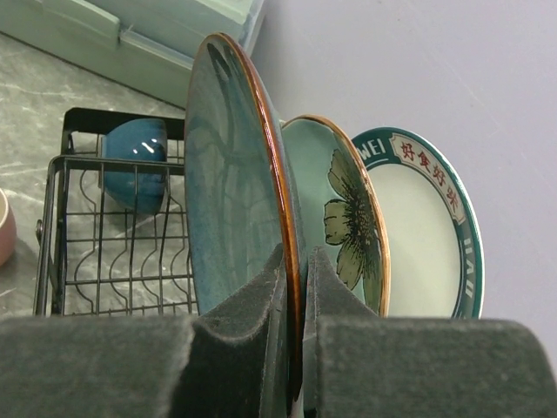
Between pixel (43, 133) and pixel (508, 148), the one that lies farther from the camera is pixel (43, 133).
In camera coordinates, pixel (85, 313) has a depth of 0.468 m.
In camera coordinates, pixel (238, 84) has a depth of 0.173 m.
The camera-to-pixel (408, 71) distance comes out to 0.522 m.
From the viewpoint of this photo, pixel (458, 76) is 0.476 m away.
